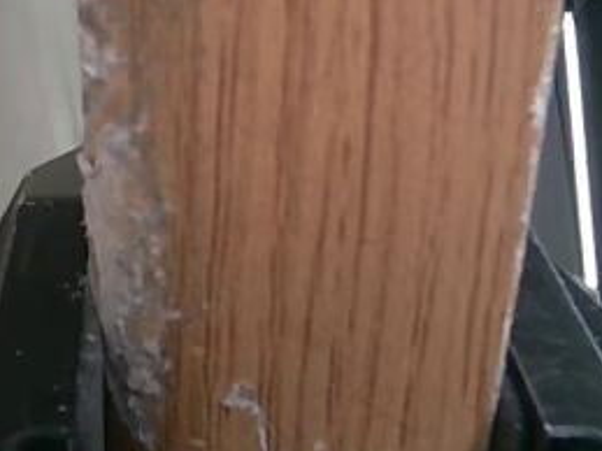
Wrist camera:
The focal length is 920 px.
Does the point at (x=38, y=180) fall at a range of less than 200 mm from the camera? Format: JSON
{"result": true}
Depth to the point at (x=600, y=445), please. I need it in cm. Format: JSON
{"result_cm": 6.2}
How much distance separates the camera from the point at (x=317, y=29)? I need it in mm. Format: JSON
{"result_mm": 51}
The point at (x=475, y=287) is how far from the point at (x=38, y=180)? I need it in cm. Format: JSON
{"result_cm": 3.8}
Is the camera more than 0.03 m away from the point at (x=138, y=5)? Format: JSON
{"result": true}
